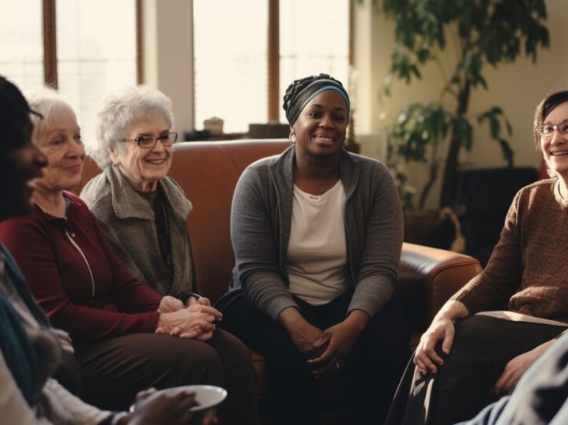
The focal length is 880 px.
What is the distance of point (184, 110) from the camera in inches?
208

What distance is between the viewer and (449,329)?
2286 millimetres

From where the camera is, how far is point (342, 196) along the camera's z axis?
9.07 ft

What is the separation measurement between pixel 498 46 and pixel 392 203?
9.63 feet

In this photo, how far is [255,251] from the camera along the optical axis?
268 cm

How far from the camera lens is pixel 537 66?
592 cm

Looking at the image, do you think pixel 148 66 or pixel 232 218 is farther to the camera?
pixel 148 66

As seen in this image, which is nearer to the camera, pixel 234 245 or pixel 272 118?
pixel 234 245

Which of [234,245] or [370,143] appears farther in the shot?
[370,143]

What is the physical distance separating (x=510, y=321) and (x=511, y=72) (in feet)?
13.6

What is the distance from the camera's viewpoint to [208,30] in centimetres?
551

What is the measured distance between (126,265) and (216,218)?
1.84ft

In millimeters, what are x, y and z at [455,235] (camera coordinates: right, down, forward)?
(1050, 140, 5391)

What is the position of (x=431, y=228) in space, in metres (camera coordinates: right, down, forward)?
(0.87, 0.09, 5.18)

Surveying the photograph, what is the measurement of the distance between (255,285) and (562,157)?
37.6 inches

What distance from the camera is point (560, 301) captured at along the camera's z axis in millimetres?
2222

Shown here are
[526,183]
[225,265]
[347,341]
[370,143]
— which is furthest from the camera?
[370,143]

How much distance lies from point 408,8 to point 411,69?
394mm

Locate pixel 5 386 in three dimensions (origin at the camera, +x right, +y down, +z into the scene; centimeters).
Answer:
(-38, 24, 123)

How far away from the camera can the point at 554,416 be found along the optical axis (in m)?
1.16

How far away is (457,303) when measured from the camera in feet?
7.84

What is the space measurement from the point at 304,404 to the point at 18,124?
4.89ft

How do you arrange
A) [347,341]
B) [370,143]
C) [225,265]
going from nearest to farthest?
1. [347,341]
2. [225,265]
3. [370,143]
